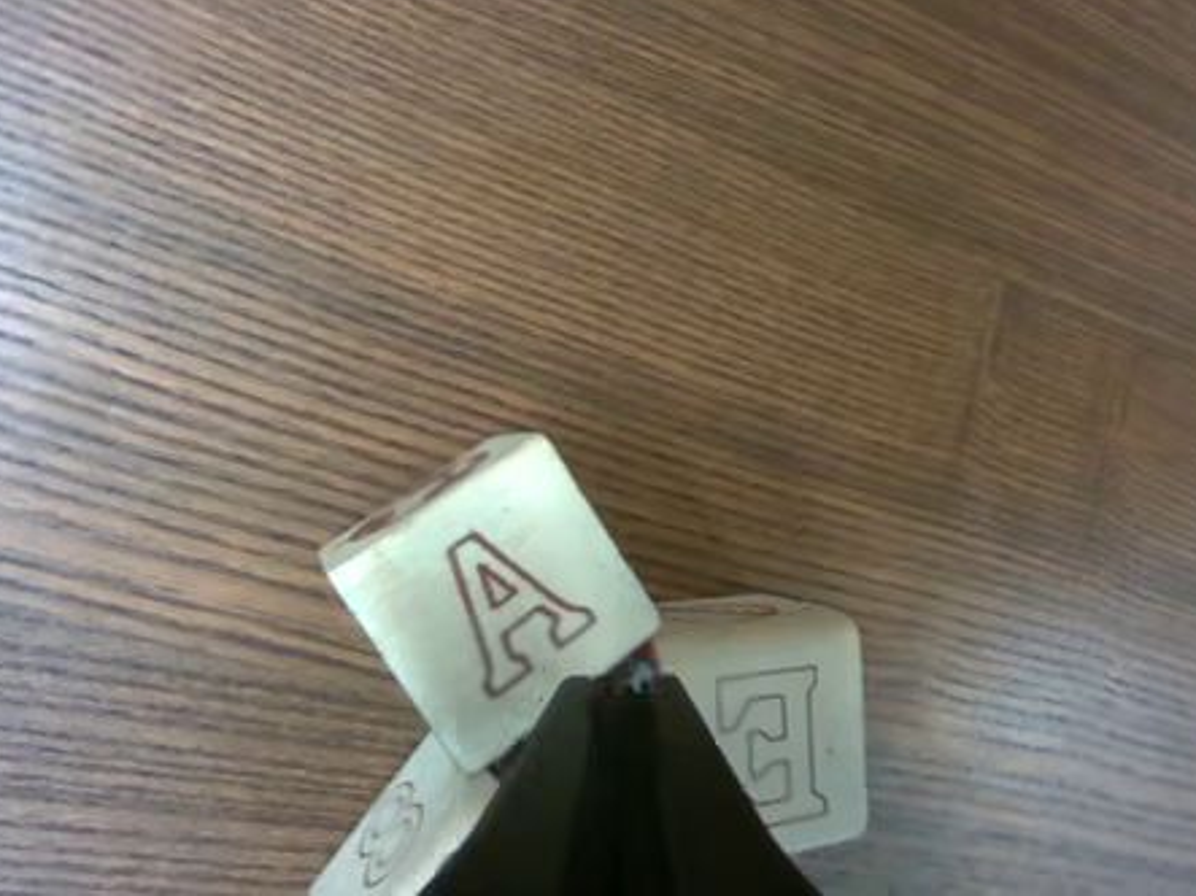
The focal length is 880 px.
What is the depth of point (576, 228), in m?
0.142
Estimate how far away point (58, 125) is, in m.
0.117
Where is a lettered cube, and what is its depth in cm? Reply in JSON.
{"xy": [481, 576], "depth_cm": 10.3}
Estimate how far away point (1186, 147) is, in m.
0.194
